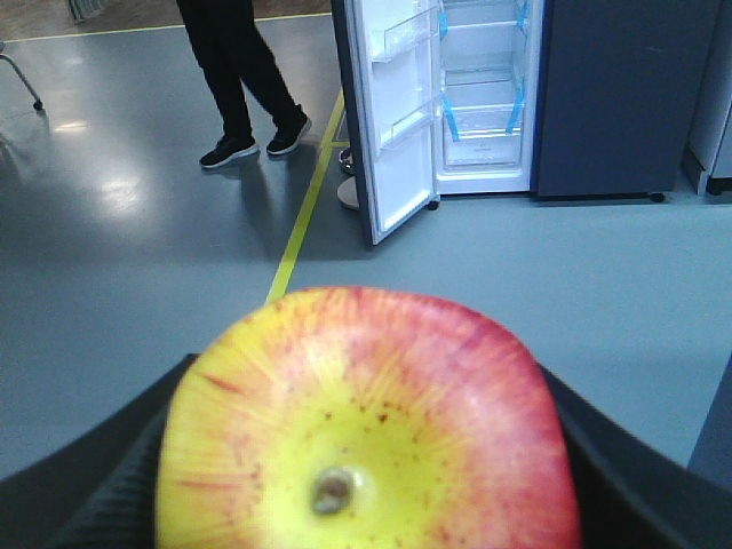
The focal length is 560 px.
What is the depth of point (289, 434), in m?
0.086
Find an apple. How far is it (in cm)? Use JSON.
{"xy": [355, 418], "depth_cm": 8.8}
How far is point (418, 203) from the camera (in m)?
2.055
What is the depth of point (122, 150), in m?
2.993
